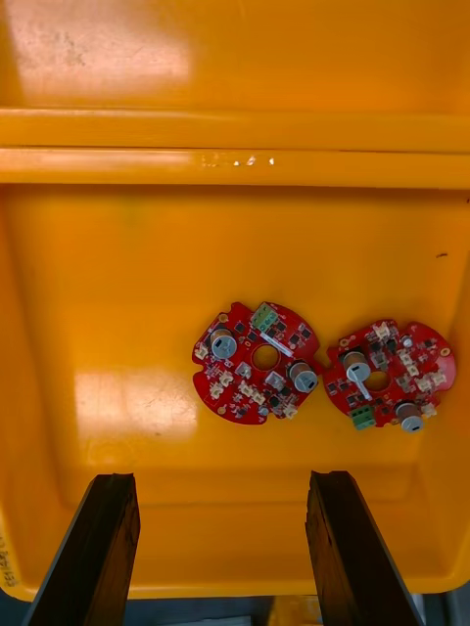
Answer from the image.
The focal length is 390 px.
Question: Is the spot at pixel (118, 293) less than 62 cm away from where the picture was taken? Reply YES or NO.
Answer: YES

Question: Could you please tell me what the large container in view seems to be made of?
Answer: It seems to be made of smooth, glossy plastic.

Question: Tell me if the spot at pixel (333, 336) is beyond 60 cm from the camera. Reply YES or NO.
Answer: NO

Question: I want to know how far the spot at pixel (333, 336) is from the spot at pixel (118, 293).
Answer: 15.2 cm

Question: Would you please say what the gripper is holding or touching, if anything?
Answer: Nothing between its fingers

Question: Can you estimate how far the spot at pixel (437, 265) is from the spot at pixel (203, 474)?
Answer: 24.1 cm

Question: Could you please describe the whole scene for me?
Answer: Two roughly round red circuit boards lie close together in a yellow-orange bin, each with a hole in the middle, silvery cylindrical parts and a green connector. Two dark gripper fingers reach in from the bottom of the view, with an open gap between them. The rest of the bin's floor is mostly bare, with light reflecting off its shiny surface.

